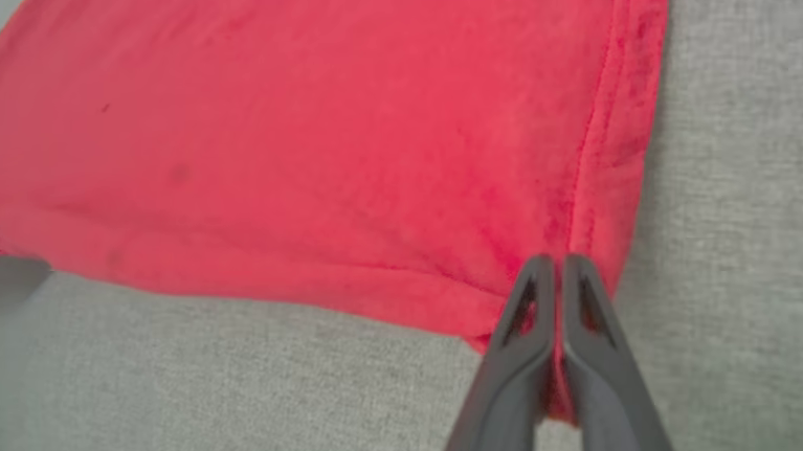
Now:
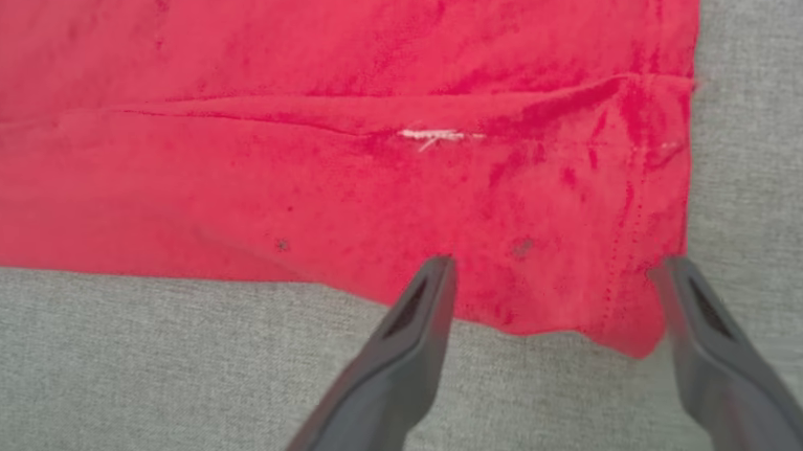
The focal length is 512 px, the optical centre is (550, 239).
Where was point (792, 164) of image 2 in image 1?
[791, 71]
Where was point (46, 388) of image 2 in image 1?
[99, 334]
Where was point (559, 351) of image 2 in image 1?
hidden
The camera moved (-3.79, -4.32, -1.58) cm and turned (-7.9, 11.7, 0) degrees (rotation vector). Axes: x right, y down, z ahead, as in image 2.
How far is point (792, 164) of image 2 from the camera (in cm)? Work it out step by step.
Same point in image 1: (791, 71)
Lens distortion: small
With the camera's turn undone = (791, 71) rotated by (7.9, -11.7, 0) degrees = (682, 4)
Parallax in y = 4 - 164 = -160 px
Pixels from centre = 4 - 239 = -235 px
Depth = (focal length × move down - pixels from centre × move ahead) / parallax = (512 × (-4.32) - (-235) × (-1.58)) / (-160) = (-2211.84 - 371.3) / (-160) = -2583.14 / (-160) = 16.1 cm
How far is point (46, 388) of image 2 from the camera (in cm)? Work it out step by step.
Same point in image 1: (99, 334)
Lens distortion: too large to triangulate
Estimated depth ≈ 18.7 cm
